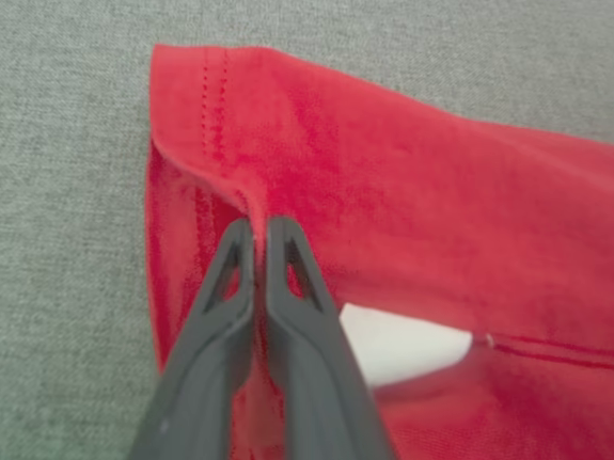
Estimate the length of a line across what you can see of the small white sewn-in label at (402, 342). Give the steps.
Physical span ≈ 1.5 cm
Edges: (394, 382), (408, 317)
Apparent span = sqrt((408 - 394)^2 + (382 - 317)^2) = 66 px
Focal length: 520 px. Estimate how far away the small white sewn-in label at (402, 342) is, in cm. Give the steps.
Distance = focal length * physical span / apparent span = 520 * 1.5 / 66 = 11.8 cm
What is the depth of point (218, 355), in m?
0.07
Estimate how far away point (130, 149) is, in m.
0.14
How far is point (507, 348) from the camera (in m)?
0.12
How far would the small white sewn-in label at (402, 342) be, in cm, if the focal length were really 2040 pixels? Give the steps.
Distance = focal length * physical span / apparent span = 2040 * 1.5 / 66 = 46.4 cm
